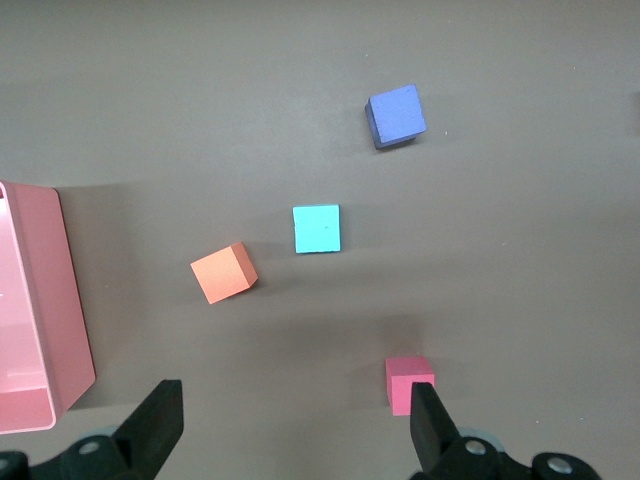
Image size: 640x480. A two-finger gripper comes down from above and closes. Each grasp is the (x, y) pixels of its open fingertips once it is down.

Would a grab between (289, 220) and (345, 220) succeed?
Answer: Yes

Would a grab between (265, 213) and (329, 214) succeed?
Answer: No

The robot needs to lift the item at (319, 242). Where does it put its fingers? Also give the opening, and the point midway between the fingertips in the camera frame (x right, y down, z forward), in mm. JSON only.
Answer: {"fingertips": [[289, 228], [346, 225]], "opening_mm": 77, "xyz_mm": [-7, -23, 523]}

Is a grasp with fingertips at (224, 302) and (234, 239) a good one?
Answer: Yes

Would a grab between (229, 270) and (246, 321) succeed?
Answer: No

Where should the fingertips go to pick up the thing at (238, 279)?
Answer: [[198, 285], [254, 257]]

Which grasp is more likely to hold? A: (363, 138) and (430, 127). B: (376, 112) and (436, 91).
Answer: A

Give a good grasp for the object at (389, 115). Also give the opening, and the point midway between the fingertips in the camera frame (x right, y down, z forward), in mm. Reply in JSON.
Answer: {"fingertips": [[361, 132], [424, 101]], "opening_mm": 90, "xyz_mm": [91, -166, 503]}

